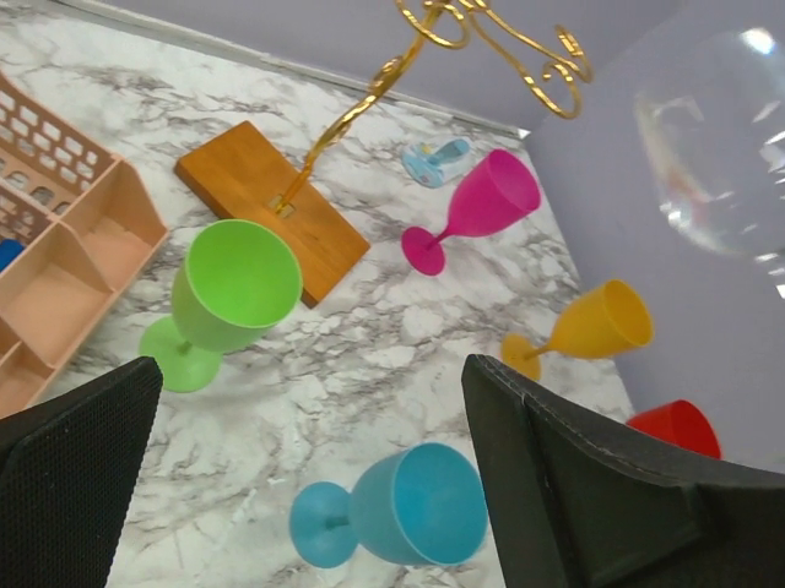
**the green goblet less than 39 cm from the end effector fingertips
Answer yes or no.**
Yes

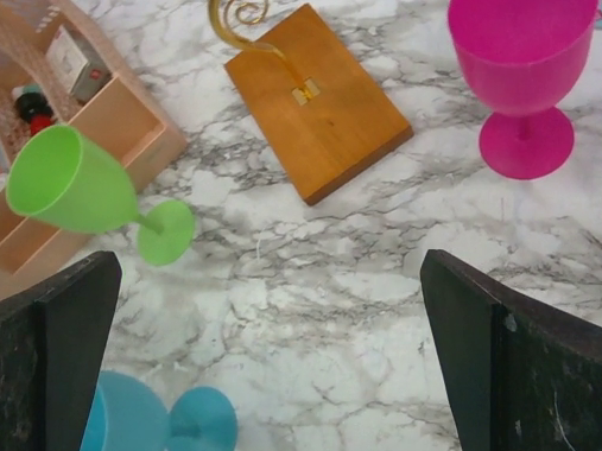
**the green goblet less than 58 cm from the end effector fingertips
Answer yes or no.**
Yes

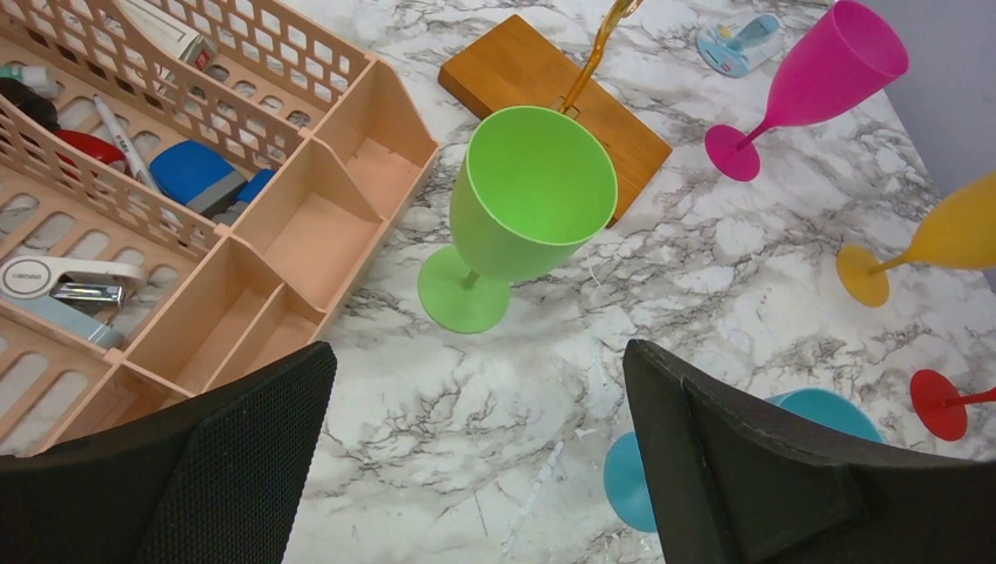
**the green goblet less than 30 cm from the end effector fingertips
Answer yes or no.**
Yes

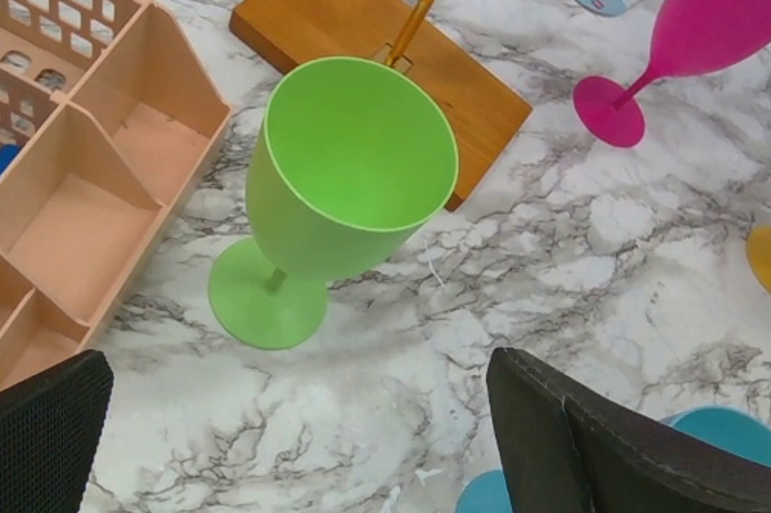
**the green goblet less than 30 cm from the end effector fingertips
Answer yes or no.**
Yes

